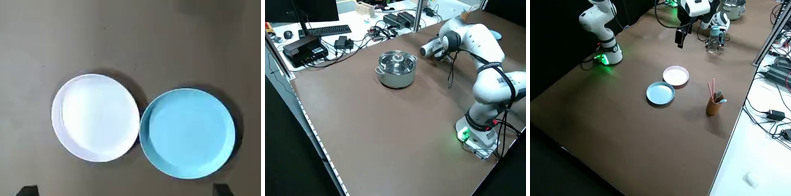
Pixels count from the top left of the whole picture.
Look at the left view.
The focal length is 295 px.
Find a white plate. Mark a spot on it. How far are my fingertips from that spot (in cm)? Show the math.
Where the fingertips would meet: pixel (128, 187), depth ≈ 15.6 cm
White plate: pixel (95, 117), depth ≈ 60.4 cm
Forward = object depth − fingertip depth = 60.4 − 15.6 = 44.8 cm
Right of the fingertips ≈ -9.1 cm
Down from the fingertips ≈ 1.4 cm
Straight-line distance = √(forward² + right² + down²) = √(44.8² + (-9.1)² + 1.4²) = 45.7 cm
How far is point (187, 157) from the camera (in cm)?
58.9
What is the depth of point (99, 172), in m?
0.632
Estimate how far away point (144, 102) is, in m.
0.586
